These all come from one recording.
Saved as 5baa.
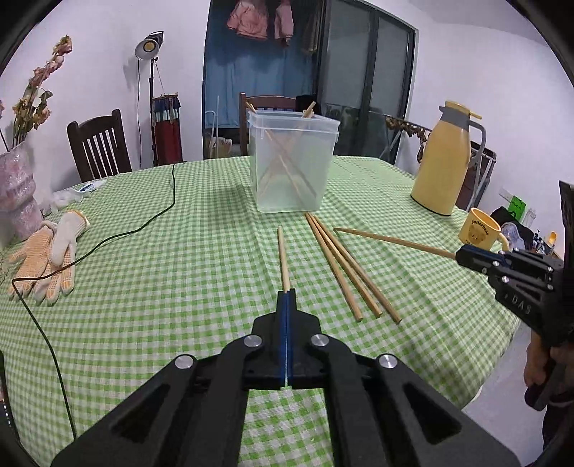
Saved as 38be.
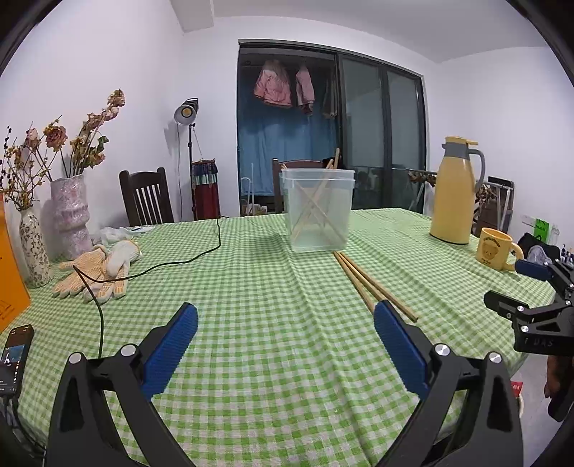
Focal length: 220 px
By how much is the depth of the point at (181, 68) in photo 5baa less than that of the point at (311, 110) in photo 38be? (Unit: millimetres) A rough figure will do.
1382 millimeters
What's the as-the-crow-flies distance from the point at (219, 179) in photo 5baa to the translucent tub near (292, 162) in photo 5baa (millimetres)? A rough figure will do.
237 millimeters
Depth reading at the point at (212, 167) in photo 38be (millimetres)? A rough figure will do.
1651 millimeters
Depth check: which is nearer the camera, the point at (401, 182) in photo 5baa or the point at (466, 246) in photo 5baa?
The point at (466, 246) in photo 5baa
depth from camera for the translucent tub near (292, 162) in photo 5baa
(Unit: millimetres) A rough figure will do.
351 millimeters
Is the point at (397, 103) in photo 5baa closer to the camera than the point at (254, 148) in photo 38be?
Yep
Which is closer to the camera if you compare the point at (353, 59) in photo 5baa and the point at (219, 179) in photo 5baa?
The point at (219, 179) in photo 5baa
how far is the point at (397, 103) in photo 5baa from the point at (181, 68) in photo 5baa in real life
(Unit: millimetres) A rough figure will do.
2385 millimeters
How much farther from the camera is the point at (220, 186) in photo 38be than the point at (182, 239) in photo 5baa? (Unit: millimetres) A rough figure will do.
1568 millimeters
